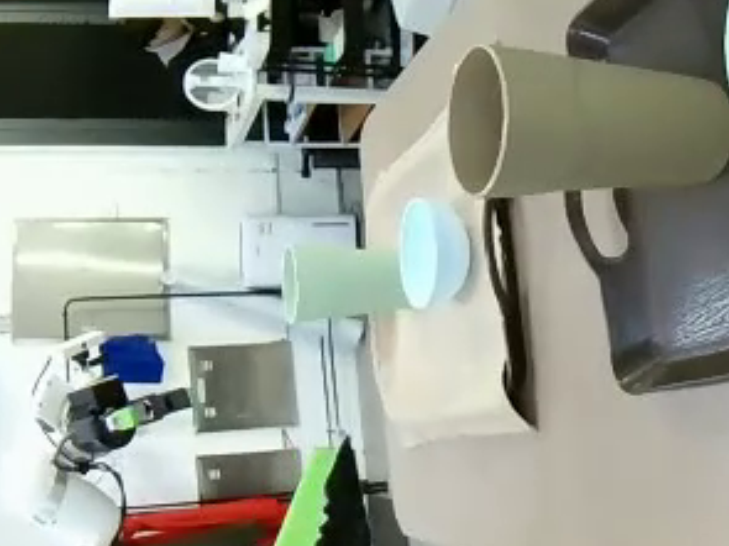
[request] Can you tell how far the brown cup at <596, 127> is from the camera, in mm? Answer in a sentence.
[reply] The camera is separated from the brown cup at <596, 127> by 482 millimetres.
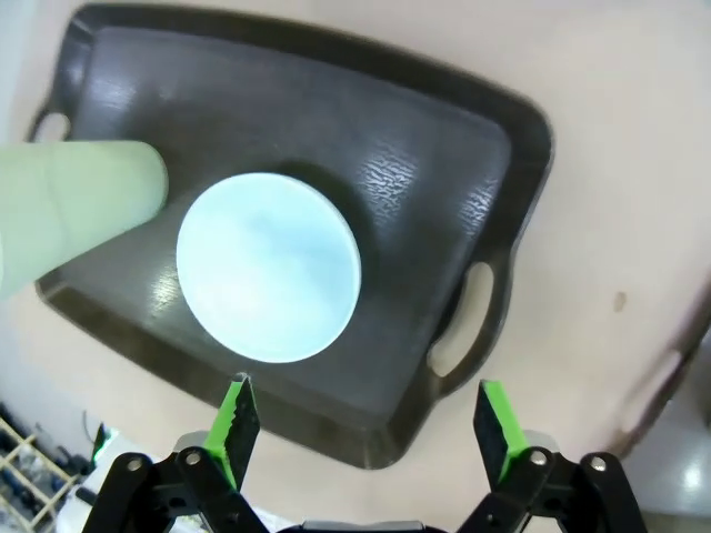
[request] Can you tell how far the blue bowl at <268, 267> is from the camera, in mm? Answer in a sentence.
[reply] The camera is separated from the blue bowl at <268, 267> by 250 millimetres.
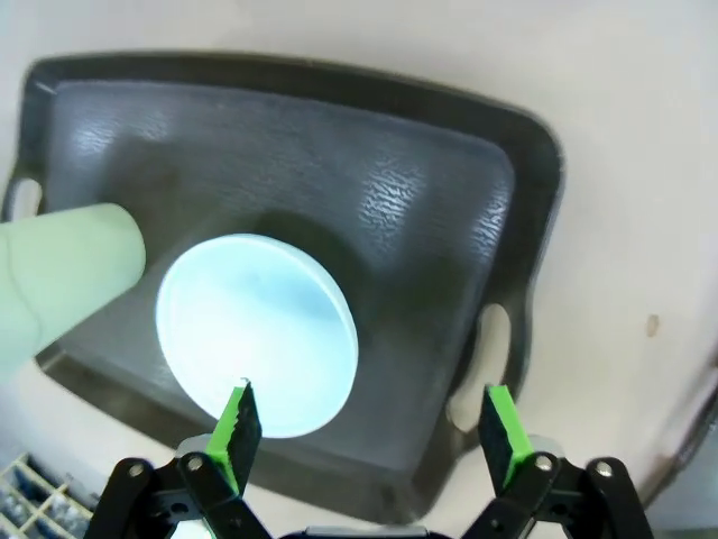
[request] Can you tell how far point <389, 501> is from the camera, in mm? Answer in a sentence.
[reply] The camera is separated from point <389, 501> by 278 millimetres.
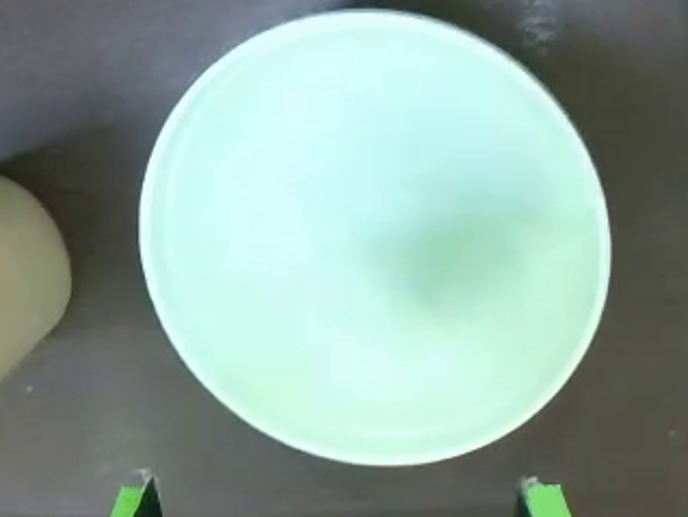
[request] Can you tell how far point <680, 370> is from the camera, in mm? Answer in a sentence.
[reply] The camera is separated from point <680, 370> by 229 millimetres.
